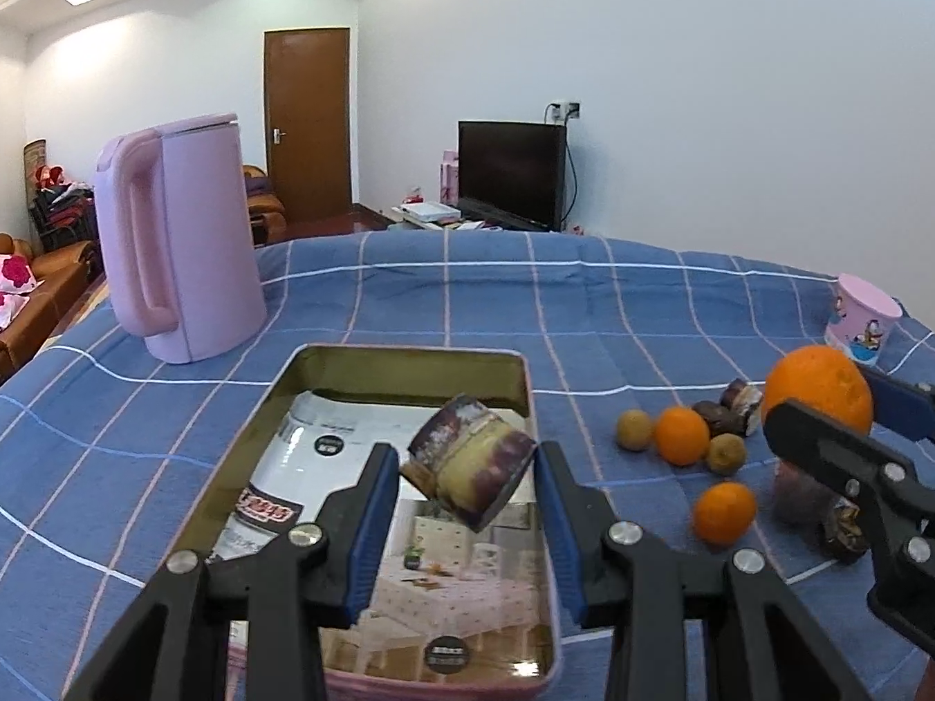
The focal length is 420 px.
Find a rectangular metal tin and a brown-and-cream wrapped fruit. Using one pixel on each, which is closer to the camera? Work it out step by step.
Rectangular metal tin: at (409, 357), depth ≈ 26.9 cm
Brown-and-cream wrapped fruit: at (471, 473), depth ≈ 10.7 cm
Depths: 10.7 < 26.9
Closer: brown-and-cream wrapped fruit
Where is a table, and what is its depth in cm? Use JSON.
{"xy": [132, 428], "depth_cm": 24.0}
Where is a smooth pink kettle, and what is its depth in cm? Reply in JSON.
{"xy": [184, 240], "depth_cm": 28.5}
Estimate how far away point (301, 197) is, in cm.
385.1
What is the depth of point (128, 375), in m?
0.30
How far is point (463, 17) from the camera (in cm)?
192.3
